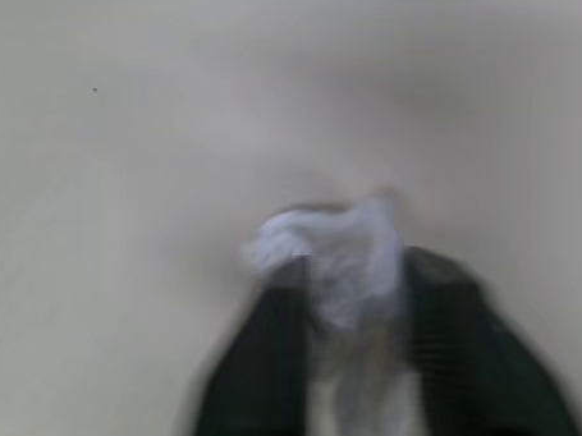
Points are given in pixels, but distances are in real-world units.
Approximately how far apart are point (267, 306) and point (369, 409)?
0.094 feet

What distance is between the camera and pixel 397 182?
130 millimetres

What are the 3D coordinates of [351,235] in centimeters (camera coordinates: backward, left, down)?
(-9.8, -1.2, 0.4)

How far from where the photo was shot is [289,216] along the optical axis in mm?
112

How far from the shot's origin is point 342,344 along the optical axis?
0.090 meters

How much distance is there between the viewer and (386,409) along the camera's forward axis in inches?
3.37

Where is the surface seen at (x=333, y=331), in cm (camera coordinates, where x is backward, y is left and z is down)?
(-9.1, -0.8, 2.1)

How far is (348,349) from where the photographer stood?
0.090m

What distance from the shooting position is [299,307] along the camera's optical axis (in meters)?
0.075

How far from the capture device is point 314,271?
0.096 metres

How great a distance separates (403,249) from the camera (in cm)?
9.1

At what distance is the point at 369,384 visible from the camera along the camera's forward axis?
0.287 ft

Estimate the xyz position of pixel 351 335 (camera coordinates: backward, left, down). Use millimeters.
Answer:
(-90, -11, 21)
